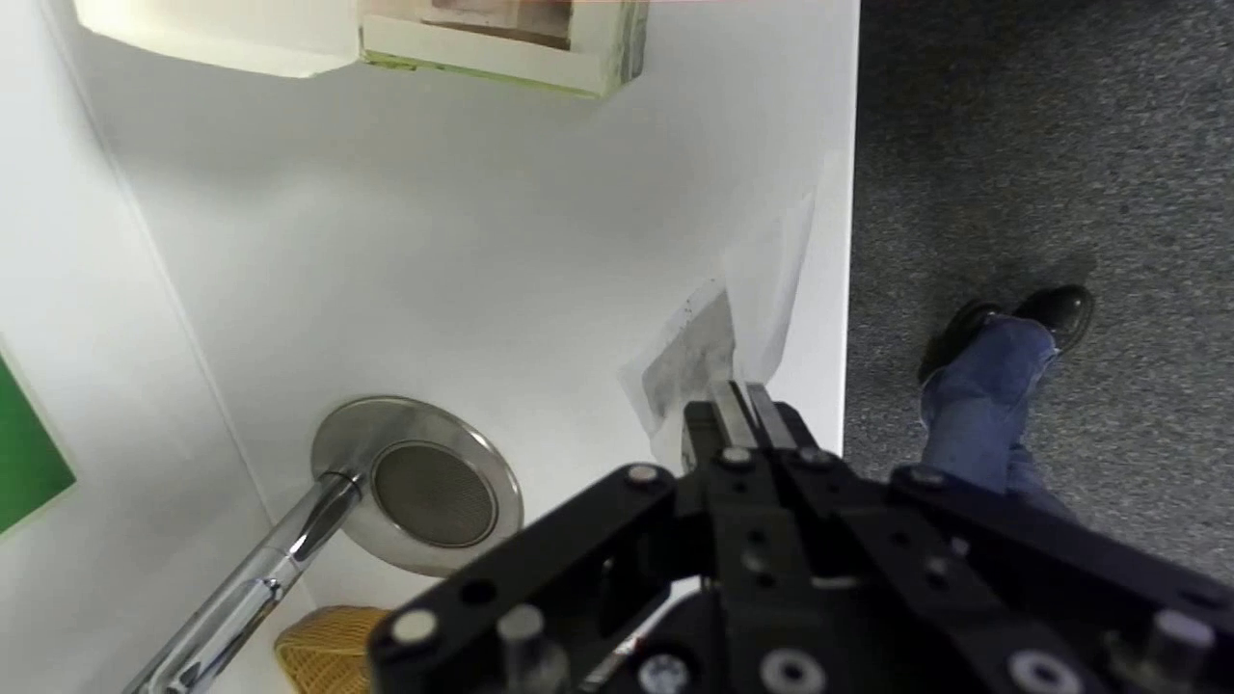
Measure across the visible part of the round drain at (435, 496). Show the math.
Actual size ≈ 12.8 cm
Endpoints: (385, 453), (483, 538)
Size in the image = √((483 - 385)² + (538 - 453)²) = 130 px
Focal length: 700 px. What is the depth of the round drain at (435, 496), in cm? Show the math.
Distance = focal length · actual size / size in the image = 700 · 12.8 / 130 = 68.9 cm
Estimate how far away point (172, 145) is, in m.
0.564
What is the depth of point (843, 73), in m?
0.435
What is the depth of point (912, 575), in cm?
9.3
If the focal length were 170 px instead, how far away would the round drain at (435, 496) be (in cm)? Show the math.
Distance = focal length · actual size / size in the image = 170 · 12.8 / 130 = 16.7 cm
